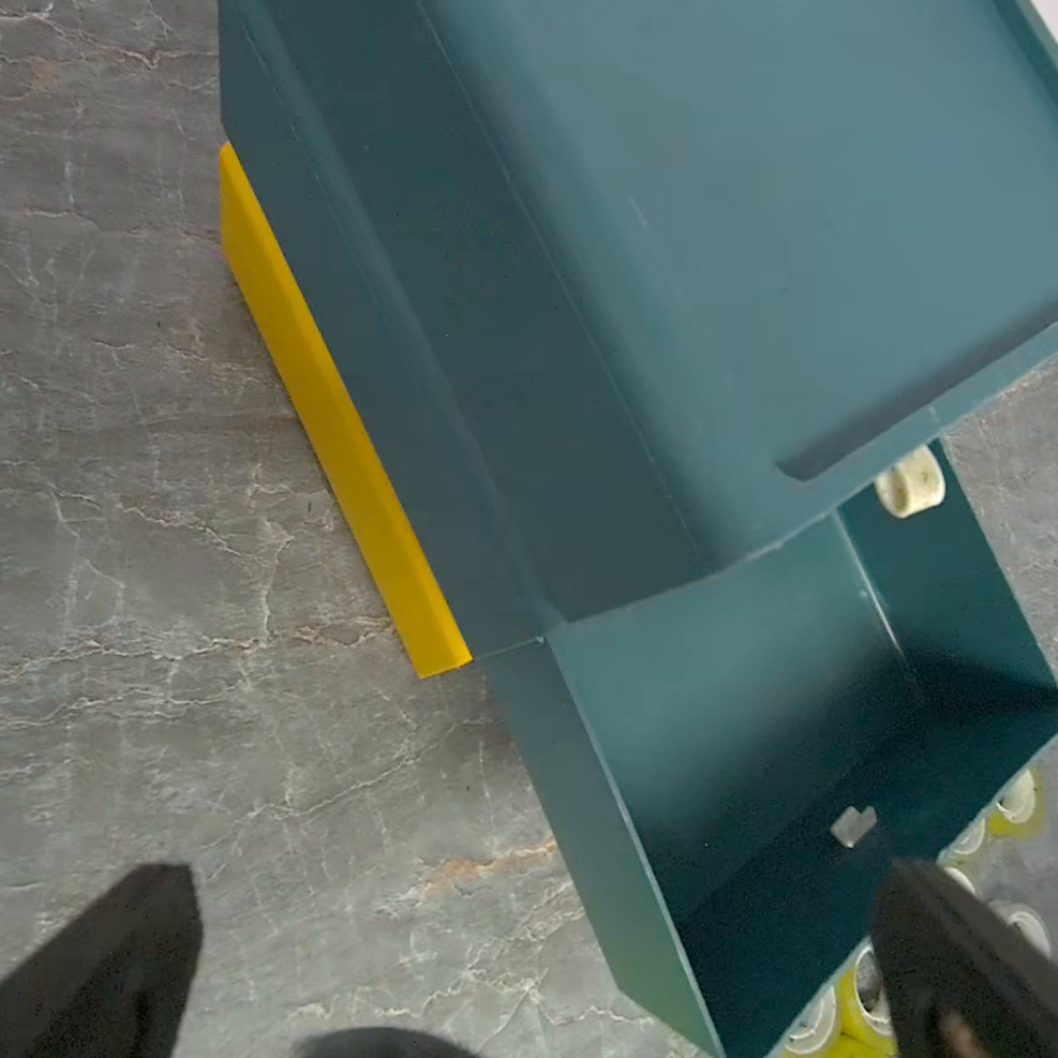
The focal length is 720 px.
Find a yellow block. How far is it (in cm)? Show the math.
Pixel: (388, 544)
Edge pixels: (220, 185), (447, 670)
Size in the image = sqrt((447 - 220)^2 + (670 - 185)^2) = 535 px
Actual size ≈ 19.7 cm
Depth = focal length * actual size / size in the image = 720 * 19.7 / 535 = 26.5 cm
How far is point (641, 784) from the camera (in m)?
0.25
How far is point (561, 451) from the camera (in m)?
0.15
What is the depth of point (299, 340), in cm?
26.9
